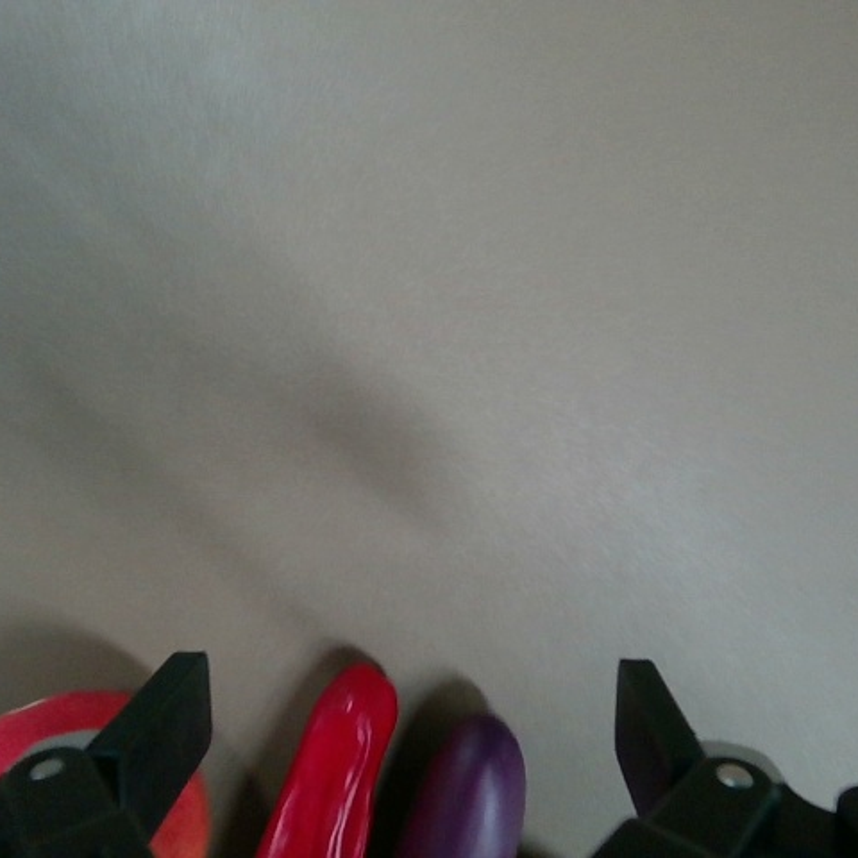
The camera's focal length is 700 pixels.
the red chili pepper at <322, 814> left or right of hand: left
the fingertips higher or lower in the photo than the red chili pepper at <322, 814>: higher
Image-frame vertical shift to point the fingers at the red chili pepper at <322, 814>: down
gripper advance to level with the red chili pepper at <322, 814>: 0.033 m
